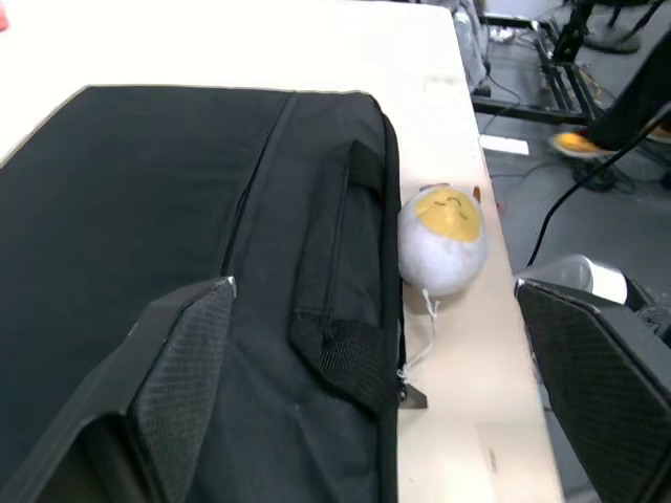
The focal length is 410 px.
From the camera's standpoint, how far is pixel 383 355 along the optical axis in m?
0.21

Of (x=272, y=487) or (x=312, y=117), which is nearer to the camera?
(x=272, y=487)

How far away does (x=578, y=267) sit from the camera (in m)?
0.46

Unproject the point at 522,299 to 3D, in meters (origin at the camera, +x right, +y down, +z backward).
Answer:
(0.046, 0.012, -0.102)

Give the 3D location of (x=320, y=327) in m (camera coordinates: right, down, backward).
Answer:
(-0.008, 0.041, -0.215)

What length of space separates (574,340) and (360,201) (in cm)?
21.2

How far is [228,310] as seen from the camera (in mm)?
98

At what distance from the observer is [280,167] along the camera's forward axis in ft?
1.00

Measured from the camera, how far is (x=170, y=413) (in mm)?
66

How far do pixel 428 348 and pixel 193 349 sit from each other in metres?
0.18

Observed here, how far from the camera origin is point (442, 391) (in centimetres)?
22.0

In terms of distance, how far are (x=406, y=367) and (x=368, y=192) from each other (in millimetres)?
125

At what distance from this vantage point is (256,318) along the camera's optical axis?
0.730 feet

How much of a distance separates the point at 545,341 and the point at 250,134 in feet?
0.95

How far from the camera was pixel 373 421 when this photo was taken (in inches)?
7.66

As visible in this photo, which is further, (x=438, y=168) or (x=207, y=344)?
(x=438, y=168)

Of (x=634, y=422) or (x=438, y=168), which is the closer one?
(x=634, y=422)

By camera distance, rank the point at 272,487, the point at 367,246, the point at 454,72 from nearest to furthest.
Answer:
the point at 272,487 → the point at 367,246 → the point at 454,72

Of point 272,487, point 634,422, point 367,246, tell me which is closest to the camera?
point 634,422

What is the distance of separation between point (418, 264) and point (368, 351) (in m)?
0.07

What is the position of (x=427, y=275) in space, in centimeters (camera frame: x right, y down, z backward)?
(5.5, 1.5, -25.1)

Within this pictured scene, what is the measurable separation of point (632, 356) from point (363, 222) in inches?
8.35

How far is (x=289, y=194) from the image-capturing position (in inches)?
11.30
